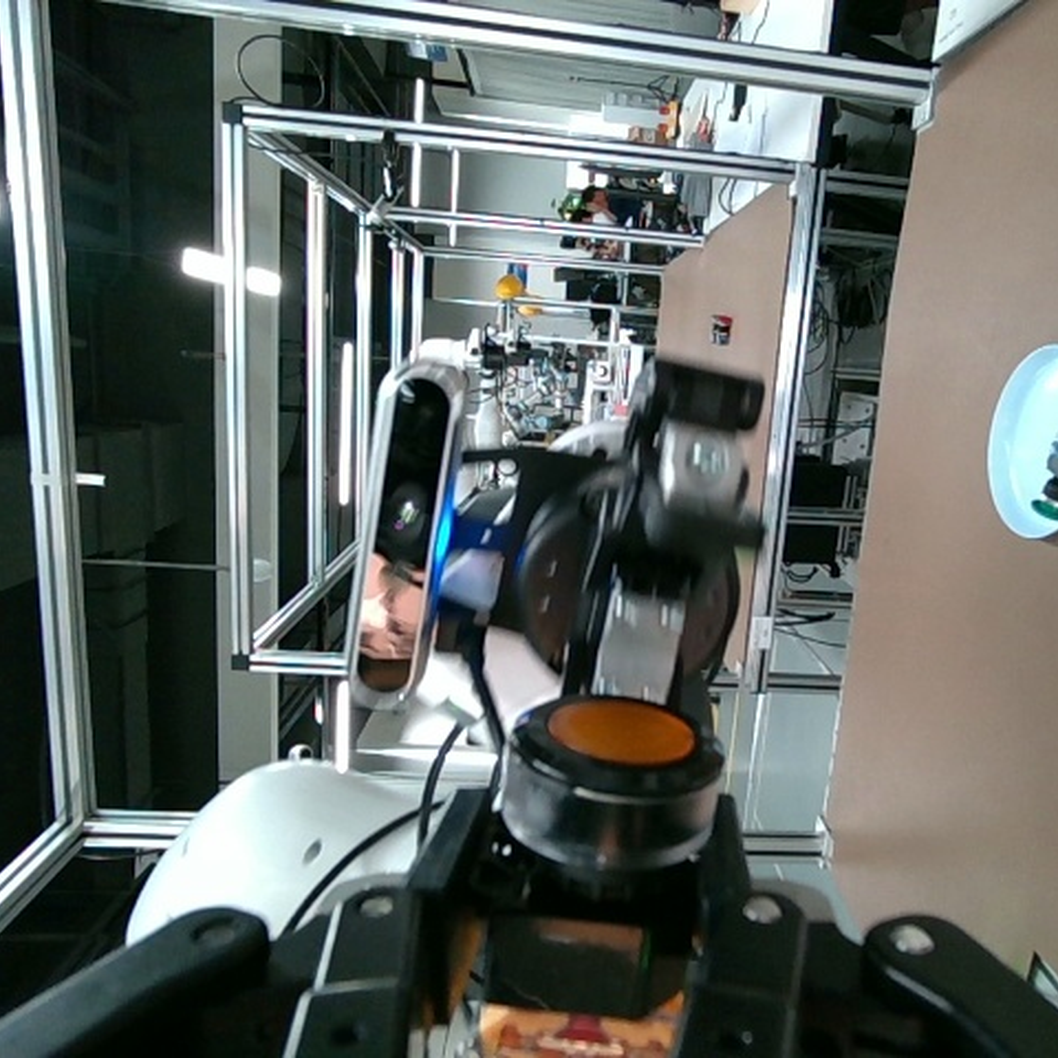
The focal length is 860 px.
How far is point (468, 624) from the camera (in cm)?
27.1
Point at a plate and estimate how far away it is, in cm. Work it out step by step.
Position in the image: (1056, 391)
Edges: (1050, 344), (1050, 534)
Size in the image = 534 - 344 = 190 px
Real size ≈ 18.7 cm
Distance from the camera = focal length * real size / size in the image = 860 * 18.7 / 190 = 84.6 cm
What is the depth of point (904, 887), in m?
1.09
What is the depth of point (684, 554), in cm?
23.0
